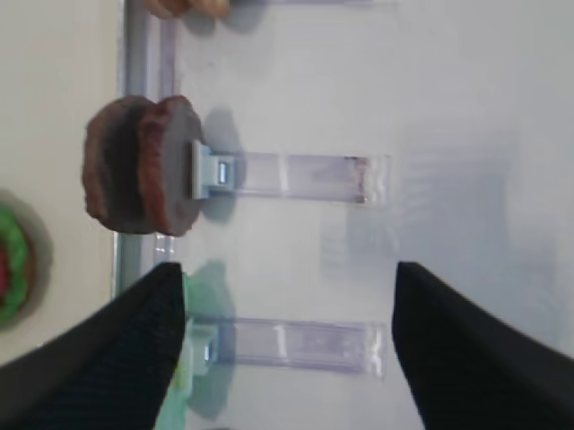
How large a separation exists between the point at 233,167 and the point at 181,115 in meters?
0.072

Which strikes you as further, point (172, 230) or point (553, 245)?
point (553, 245)

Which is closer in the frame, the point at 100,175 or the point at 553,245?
the point at 100,175

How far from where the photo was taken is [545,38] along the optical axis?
314 mm

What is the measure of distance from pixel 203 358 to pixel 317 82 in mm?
214

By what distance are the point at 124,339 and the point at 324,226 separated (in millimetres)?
256

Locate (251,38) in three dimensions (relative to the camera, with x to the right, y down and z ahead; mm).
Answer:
(-29, -123, 333)

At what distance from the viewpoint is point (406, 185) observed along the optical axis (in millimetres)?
326

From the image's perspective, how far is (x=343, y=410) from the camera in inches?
13.07

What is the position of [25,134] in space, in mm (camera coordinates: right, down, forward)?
(-210, -53, 351)

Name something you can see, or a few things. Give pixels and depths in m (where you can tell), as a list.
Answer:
- patties [154, 170]: 0.245 m
- clear rack [292, 176]

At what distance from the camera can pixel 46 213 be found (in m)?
0.351

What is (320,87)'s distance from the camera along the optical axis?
1.082 feet

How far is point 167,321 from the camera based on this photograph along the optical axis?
0.349 ft

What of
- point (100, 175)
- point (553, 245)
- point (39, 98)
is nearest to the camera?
point (100, 175)

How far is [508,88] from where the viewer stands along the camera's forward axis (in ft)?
1.041

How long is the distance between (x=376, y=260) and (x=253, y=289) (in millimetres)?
97

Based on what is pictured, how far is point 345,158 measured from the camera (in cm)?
32.9
